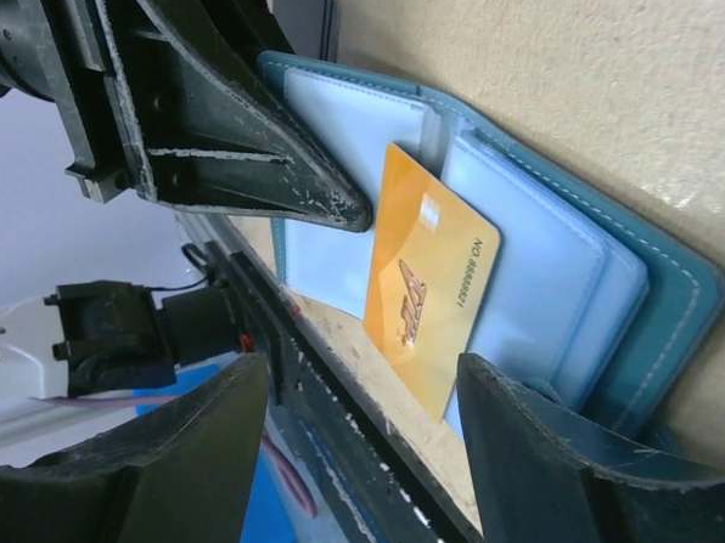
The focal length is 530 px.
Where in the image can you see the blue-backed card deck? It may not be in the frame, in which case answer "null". null
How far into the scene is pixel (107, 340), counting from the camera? The camera is 393 mm from pixel (107, 340).
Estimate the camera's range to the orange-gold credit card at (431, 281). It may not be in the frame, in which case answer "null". I'd estimate 166 mm.
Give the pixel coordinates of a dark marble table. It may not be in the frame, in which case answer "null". null
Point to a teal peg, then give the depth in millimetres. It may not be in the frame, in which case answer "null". null
